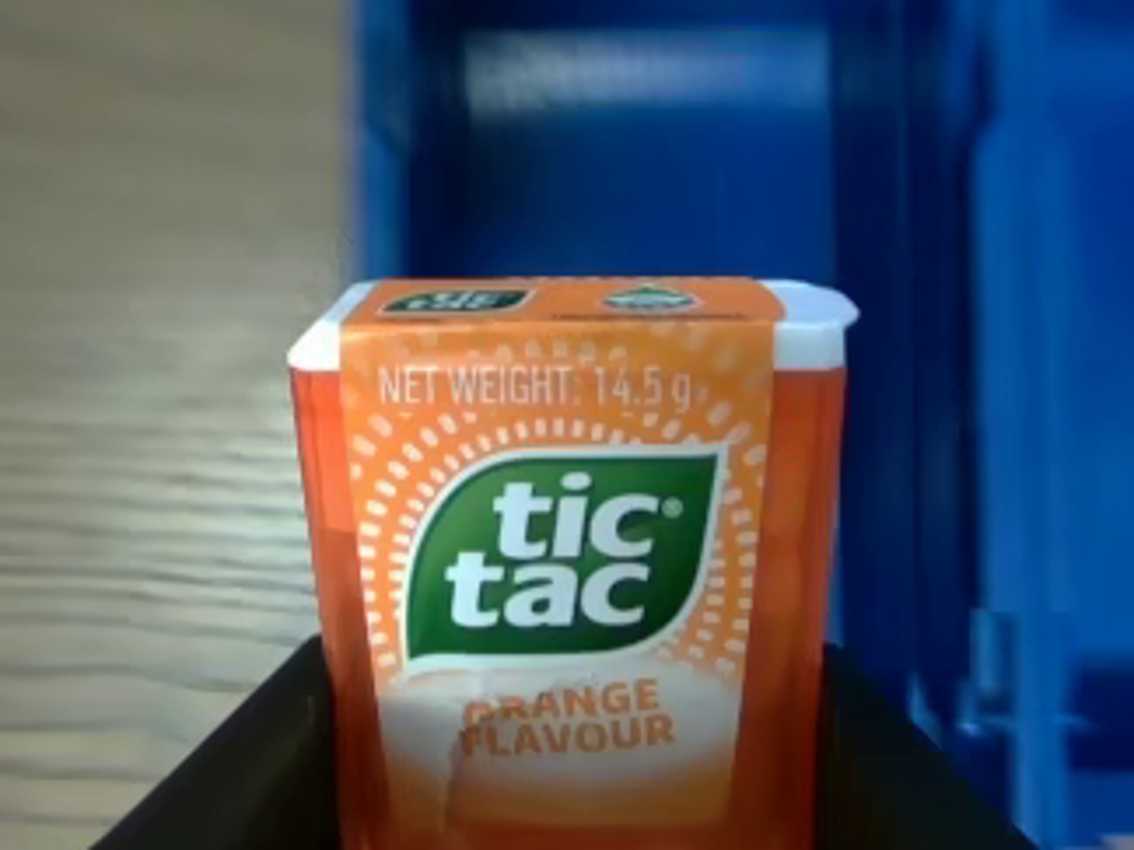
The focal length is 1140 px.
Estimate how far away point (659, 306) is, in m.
0.078
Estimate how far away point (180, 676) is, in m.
0.245
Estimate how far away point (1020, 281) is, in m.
0.167
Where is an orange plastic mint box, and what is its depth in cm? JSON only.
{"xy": [572, 431], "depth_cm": 7.5}
